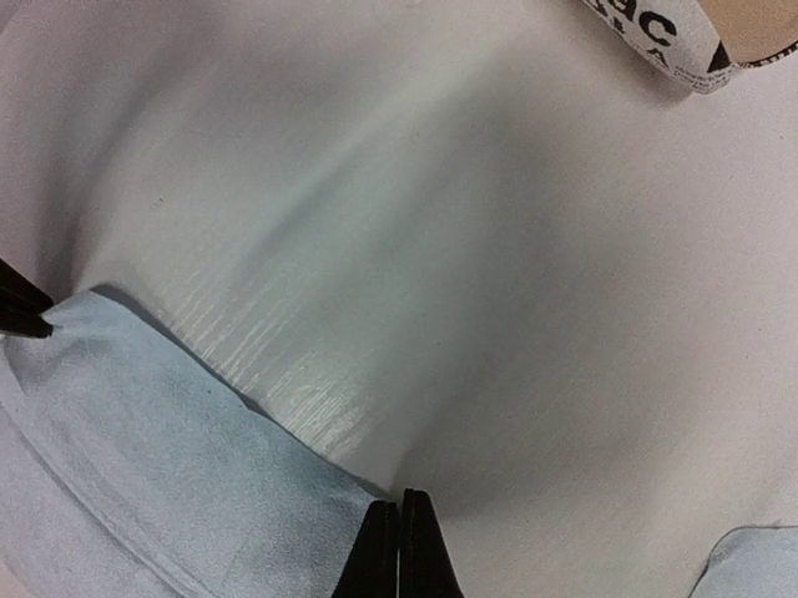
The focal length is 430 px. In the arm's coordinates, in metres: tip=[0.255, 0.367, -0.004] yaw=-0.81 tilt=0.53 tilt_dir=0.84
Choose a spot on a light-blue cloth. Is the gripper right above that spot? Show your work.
Light-blue cloth: at (147, 486)
Going straight down, the gripper lands at: (387, 514)
Offset right in the image ≈ -0.067 m
Offset up in the image ≈ 0.002 m
Image right, in the arm's axes = (cos(yaw), sin(yaw)) = (cos(-0.81), sin(-0.81)) = (0.689, -0.724)
Image up, in the arm's axes = (-sin(yaw), cos(yaw)) = (0.724, 0.689)
Move = offset right × image right + offset up × image up = -0.067 × (0.689, -0.724) + 0.002 × (0.724, 0.689) = (-0.045, 0.050) m
New position = tip + move = (0.255, 0.367) + (-0.045, 0.050) = (0.210, 0.417) m
Distance to move = √((-0.045)² + 0.050²) = 0.067 m
Lined up (within 0.02 m)? 0.067 ≥ 0.02, so no
